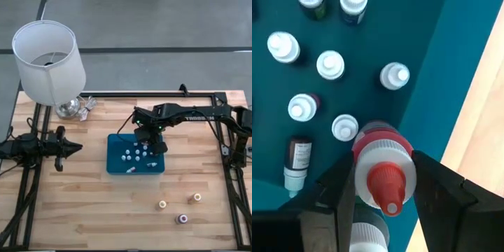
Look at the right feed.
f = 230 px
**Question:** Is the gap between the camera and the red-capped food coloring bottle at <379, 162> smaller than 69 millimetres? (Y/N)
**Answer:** N

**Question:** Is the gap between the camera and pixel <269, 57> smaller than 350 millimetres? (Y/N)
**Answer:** Y

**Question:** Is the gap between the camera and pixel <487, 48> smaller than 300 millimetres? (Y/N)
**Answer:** Y

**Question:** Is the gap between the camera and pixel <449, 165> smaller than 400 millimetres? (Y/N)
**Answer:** Y

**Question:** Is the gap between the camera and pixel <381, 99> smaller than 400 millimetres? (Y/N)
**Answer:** Y

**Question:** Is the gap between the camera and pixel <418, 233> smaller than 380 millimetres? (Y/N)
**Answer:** Y

